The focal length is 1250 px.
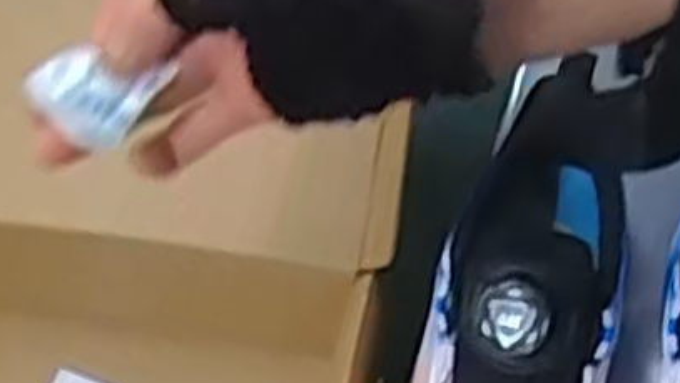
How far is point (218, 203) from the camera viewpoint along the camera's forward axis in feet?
1.70

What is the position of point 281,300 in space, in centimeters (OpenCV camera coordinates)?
(-2.8, 5.3, 61.5)

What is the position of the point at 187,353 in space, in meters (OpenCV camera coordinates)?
(-0.074, 0.080, 0.625)

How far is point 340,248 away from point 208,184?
2.30 inches

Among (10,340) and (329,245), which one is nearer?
(329,245)

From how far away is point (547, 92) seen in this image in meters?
0.50

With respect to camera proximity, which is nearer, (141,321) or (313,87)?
(313,87)

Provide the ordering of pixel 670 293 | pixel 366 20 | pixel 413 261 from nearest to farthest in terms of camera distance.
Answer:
pixel 366 20 < pixel 670 293 < pixel 413 261

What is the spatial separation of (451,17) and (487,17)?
0.034 feet

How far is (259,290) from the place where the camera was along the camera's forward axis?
617 mm

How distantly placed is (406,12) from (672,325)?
18.3cm

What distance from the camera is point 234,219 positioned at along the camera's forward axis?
0.52 meters

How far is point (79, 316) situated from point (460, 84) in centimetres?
30.1

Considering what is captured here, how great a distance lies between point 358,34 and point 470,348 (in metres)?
0.16

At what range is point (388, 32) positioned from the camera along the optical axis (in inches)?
14.75

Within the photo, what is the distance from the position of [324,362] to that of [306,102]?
24.0cm

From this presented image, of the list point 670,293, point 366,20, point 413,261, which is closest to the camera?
point 366,20

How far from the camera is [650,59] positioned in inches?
16.10

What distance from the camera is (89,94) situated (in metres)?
0.39

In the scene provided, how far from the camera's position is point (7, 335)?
0.64 meters

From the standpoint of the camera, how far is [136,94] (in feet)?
1.30

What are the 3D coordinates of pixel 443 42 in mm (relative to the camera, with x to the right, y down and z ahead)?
(31, -45, 378)
